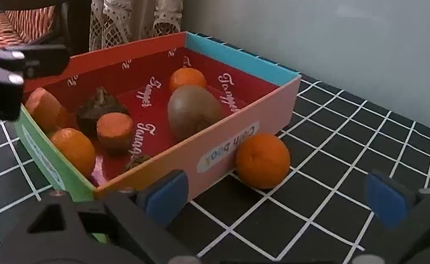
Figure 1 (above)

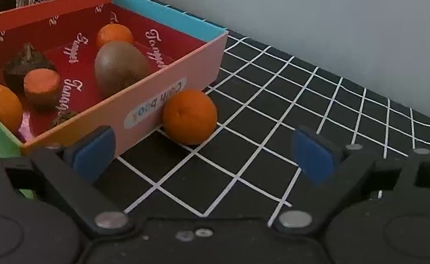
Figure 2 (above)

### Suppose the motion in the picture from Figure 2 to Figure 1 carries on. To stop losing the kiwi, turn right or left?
right

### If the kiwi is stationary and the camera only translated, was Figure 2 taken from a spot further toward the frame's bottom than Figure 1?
yes

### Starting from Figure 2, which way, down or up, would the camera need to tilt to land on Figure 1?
up

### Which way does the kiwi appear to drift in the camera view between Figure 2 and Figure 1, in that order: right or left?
right

